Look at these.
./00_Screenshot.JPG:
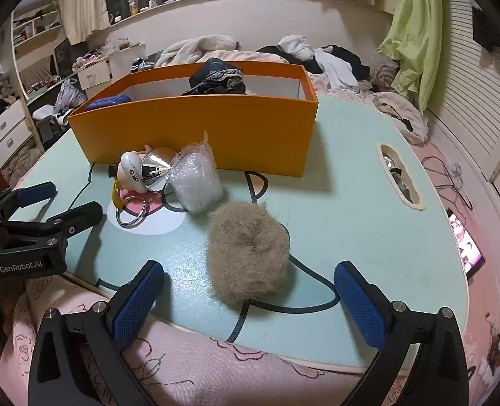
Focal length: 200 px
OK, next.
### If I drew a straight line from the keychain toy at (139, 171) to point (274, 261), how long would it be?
around 11.4 cm

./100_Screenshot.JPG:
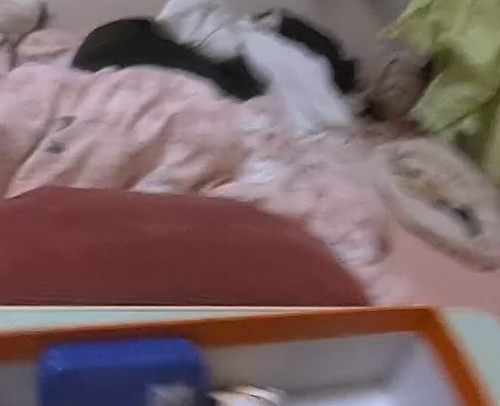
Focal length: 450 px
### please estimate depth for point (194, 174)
around 50.8 cm

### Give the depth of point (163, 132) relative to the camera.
around 50.0 cm

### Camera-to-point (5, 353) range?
around 14.6 cm

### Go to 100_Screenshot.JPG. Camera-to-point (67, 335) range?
around 15.1 cm

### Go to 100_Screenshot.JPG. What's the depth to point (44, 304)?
around 23.9 cm

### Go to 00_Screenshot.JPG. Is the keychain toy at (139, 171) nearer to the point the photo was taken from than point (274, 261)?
no

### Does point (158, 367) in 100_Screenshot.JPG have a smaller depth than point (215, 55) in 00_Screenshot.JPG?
yes

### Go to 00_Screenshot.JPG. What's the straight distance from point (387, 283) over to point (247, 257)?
around 9.7 cm

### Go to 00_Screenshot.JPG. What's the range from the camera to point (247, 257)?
around 8.9 cm

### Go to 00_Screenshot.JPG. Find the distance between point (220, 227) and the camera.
around 9.7 cm

